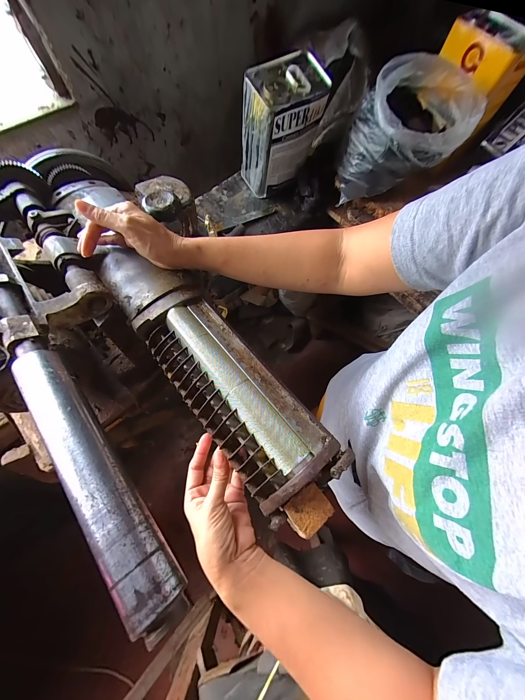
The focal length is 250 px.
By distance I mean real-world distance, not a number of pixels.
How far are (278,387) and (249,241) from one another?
0.622ft

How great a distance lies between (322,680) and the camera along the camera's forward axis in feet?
0.677

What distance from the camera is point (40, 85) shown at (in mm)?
606

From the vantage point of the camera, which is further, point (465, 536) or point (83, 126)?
point (83, 126)

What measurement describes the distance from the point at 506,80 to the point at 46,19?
3.229ft

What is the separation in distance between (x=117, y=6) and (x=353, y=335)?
3.809ft

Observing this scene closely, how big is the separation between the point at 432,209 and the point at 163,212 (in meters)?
0.351

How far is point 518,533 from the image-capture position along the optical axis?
15.4 centimetres

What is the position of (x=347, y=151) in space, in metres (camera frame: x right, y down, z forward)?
(0.202, -0.472, 0.598)

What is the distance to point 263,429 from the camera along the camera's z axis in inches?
10.29

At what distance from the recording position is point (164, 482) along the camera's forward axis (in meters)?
1.147

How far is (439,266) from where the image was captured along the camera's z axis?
0.782 ft

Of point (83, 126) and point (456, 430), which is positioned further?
point (83, 126)

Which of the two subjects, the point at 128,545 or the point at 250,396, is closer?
the point at 128,545

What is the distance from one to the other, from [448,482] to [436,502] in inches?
0.73

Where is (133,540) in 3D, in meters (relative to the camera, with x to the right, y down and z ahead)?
(-0.090, 0.133, 0.175)

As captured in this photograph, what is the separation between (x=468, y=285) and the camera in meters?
0.210

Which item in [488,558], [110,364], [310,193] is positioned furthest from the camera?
[310,193]

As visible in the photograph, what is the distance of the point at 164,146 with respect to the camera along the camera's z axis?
2.803 ft

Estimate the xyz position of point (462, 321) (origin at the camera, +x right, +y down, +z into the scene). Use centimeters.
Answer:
(16.4, -2.3, 20.5)

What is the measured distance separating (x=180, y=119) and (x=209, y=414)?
1052mm

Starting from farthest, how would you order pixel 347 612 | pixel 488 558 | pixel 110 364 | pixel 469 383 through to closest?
pixel 110 364, pixel 347 612, pixel 469 383, pixel 488 558

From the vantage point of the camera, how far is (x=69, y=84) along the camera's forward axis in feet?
2.051
